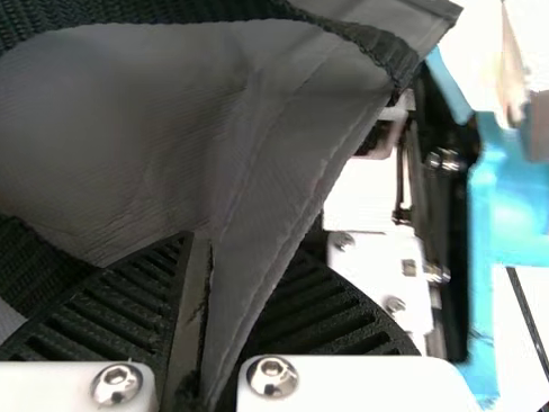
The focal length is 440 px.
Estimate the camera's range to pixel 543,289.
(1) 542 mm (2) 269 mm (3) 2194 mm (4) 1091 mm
(1) 542 mm
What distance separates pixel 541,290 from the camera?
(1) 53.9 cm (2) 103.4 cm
(1) 53.9 cm
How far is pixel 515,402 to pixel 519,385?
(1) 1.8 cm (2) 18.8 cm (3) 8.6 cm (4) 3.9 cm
(1) 1.8 cm
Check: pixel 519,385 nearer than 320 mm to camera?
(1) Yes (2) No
(2) No
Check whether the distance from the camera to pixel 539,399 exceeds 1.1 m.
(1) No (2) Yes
(1) No
